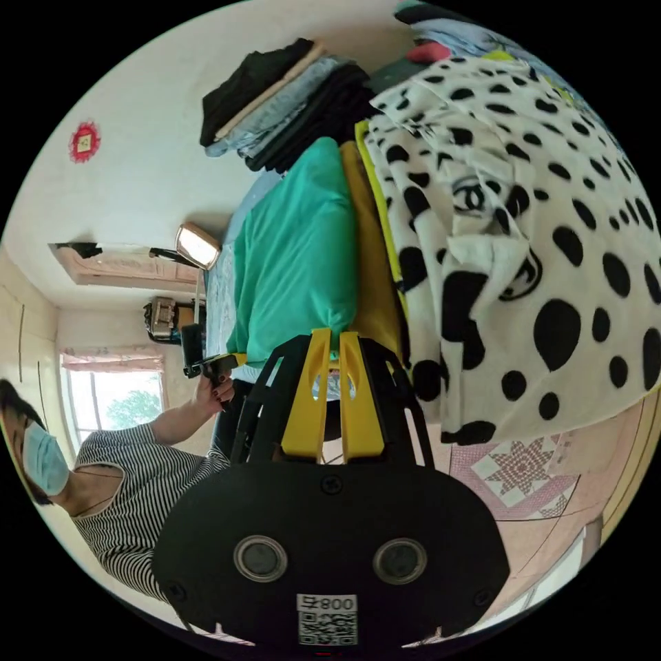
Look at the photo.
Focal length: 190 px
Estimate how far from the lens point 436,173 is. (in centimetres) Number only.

10.2

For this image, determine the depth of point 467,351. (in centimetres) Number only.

6.9

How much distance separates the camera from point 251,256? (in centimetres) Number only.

37.9

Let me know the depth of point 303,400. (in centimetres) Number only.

7.5

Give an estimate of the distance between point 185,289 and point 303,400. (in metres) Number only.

2.937

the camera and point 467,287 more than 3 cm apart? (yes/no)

Yes

